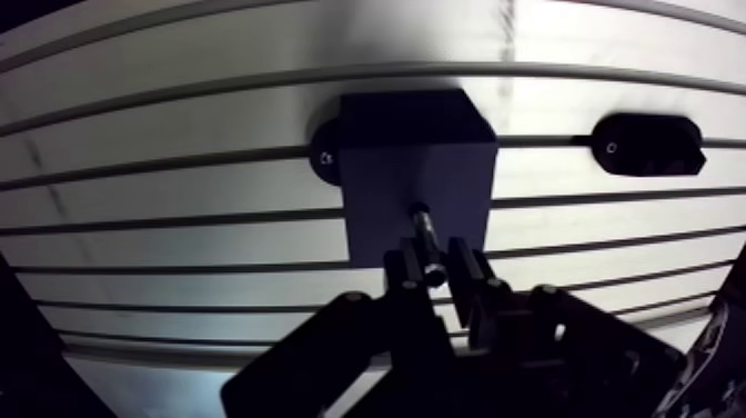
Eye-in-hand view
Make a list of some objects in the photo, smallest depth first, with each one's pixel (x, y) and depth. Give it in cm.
dark blue box: [397, 150]; 19.1 cm
black plastic bracket: [635, 145]; 23.9 cm
black plastic bracket: [324, 143]; 25.2 cm

